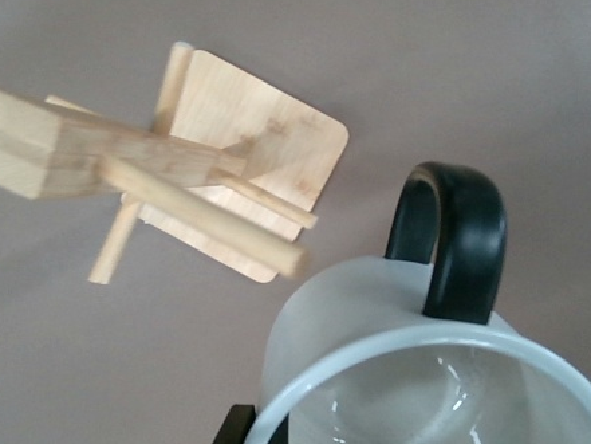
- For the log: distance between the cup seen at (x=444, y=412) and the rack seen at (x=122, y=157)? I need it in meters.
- Approximately 0.148 meters
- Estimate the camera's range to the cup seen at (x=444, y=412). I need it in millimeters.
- Approximately 186 millimeters
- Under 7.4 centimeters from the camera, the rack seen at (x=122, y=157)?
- No
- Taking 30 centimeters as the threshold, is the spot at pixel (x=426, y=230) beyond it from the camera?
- No
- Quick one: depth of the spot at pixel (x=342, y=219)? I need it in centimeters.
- Approximately 47.9 centimeters
